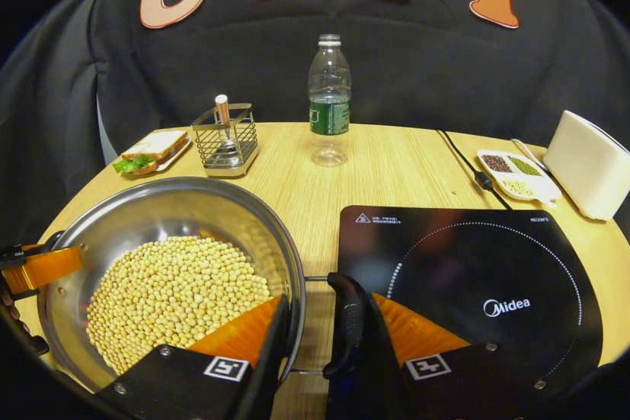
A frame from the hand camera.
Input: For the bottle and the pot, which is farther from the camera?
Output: The bottle
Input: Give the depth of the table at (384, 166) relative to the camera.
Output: 16.0 in
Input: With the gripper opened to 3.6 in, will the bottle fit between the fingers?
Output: Yes
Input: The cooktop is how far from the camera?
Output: 6.2 in
